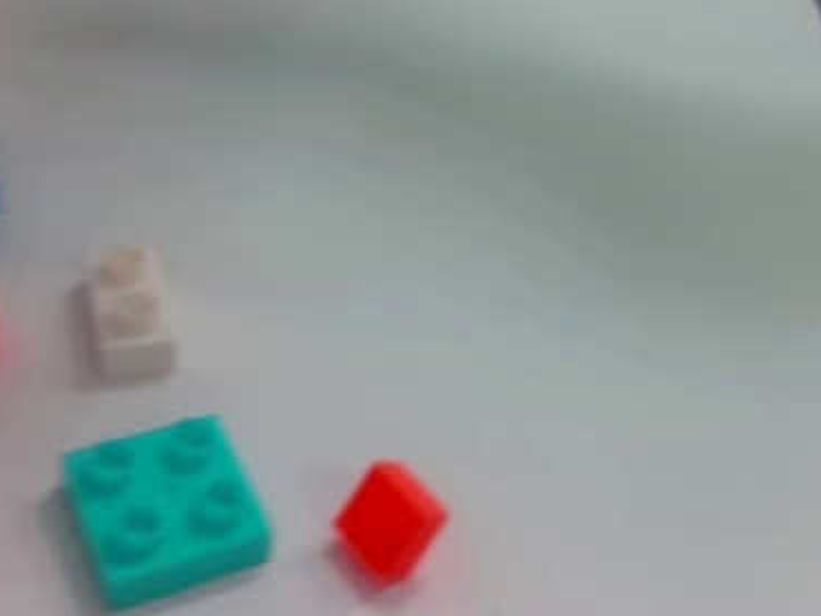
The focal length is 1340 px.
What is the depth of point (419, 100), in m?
0.392
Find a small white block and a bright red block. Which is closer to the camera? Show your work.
Small white block: at (133, 346), depth ≈ 28.5 cm
Bright red block: at (390, 519), depth ≈ 25.6 cm
Depths: 25.6 < 28.5
Closer: bright red block
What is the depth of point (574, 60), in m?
0.422
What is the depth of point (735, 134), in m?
0.403
